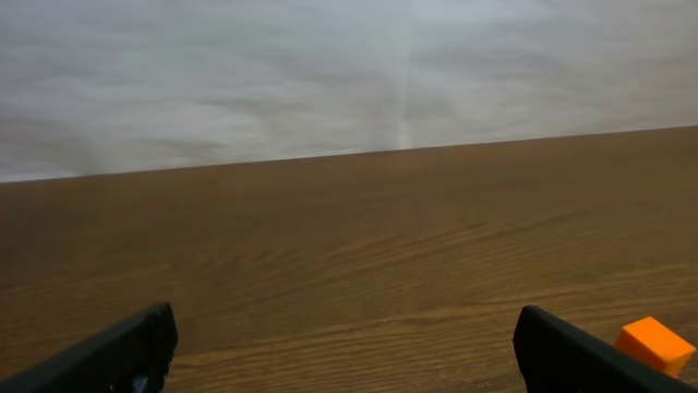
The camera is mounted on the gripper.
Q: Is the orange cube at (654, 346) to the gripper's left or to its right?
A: Right.
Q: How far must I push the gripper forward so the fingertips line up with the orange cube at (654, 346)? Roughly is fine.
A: 9 centimeters.
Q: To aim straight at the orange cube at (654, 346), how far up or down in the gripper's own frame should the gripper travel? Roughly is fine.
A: Down 10 centimeters.
